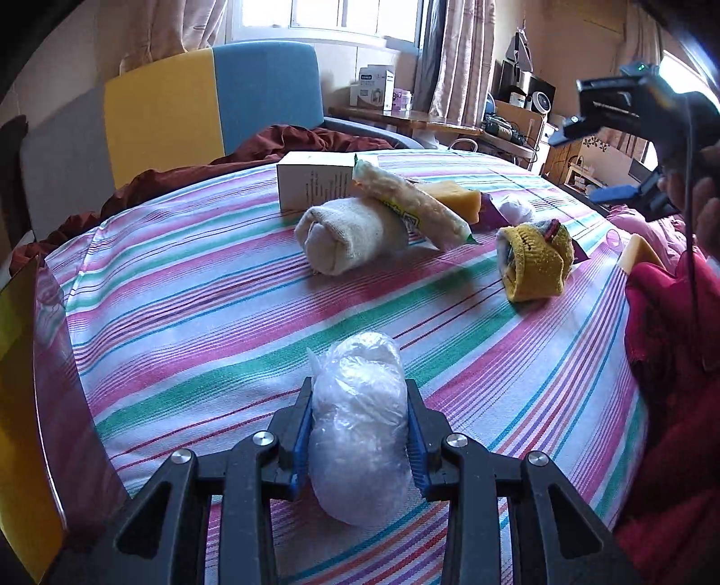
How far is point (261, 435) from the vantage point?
0.255 ft

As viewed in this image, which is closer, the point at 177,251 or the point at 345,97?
the point at 177,251

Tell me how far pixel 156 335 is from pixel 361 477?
14.2cm

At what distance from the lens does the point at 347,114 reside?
957mm

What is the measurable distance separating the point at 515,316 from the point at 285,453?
16.8 cm

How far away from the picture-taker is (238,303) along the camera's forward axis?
6.32 inches

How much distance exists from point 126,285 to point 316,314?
16.5 centimetres

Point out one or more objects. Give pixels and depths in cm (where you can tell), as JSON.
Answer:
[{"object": "striped bed", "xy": [203, 315], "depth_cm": 15.1}, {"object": "clear plastic bag", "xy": [360, 432]}]

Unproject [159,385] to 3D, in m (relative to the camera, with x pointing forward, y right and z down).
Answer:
(0.113, -0.103, 0.037)

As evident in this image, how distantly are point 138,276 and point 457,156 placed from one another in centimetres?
61.4

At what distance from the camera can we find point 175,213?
24.8 cm

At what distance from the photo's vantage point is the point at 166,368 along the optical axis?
0.396 ft

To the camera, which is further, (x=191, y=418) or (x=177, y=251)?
(x=177, y=251)

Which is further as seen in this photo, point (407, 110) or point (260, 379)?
point (407, 110)

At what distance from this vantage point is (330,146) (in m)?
0.59

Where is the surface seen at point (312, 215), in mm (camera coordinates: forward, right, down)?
(170, -30, -64)

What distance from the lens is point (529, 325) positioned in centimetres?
16.4

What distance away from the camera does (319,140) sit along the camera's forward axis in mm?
569
